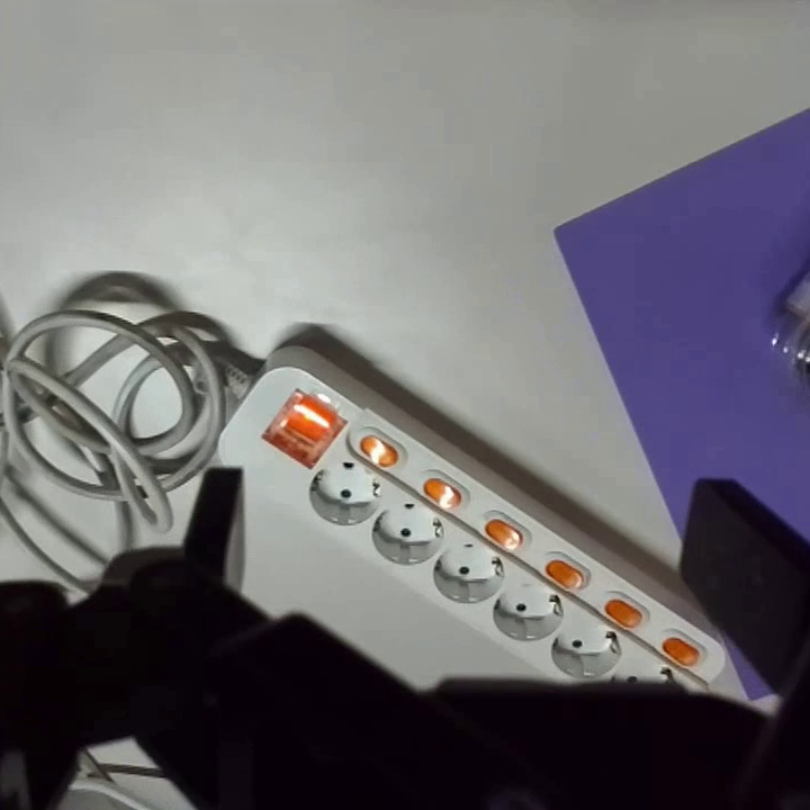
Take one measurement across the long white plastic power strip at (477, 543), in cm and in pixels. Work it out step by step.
Actual size ≈ 8.5 cm
Edges: (437, 607), (514, 486)
Apparent size = √((514 − 437)² + (607 − 486)²) = 143 px
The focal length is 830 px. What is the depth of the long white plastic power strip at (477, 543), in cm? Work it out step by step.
Distance from the camera = focal length × actual size ÷ apparent size = 830 × 8.5 ÷ 143 = 49.3 cm
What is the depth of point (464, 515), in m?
0.458
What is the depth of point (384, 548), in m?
0.473
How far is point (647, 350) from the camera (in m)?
0.444
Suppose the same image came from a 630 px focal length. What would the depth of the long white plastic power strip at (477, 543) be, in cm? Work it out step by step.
Distance from the camera = focal length × actual size ÷ apparent size = 630 × 8.5 ÷ 143 = 37.4 cm
